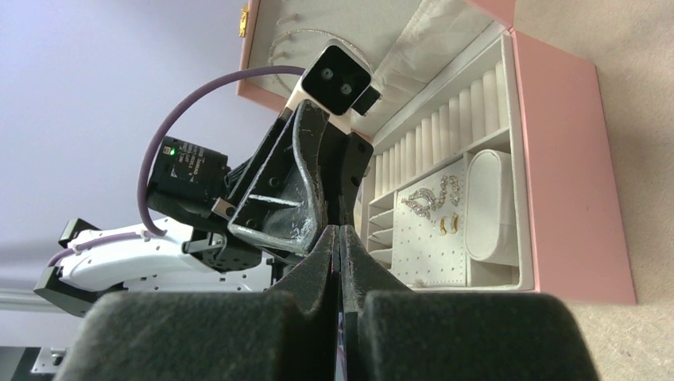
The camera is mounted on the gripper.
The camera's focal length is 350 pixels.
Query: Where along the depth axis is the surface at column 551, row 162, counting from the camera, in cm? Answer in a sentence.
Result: The surface at column 551, row 162 has a depth from the camera of 20.4 cm.
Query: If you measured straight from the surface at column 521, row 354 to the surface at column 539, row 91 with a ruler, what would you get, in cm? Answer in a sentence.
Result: Going straight from the surface at column 521, row 354 to the surface at column 539, row 91 covers 23.0 cm.
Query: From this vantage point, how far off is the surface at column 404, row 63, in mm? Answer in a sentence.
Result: Relative to the camera, the surface at column 404, row 63 sits at a depth of 294 mm.
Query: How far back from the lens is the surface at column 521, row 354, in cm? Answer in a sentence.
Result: The camera sees the surface at column 521, row 354 at a depth of 3.0 cm.
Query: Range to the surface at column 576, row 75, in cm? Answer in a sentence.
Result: The depth of the surface at column 576, row 75 is 23.8 cm.
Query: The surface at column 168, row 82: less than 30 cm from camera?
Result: No
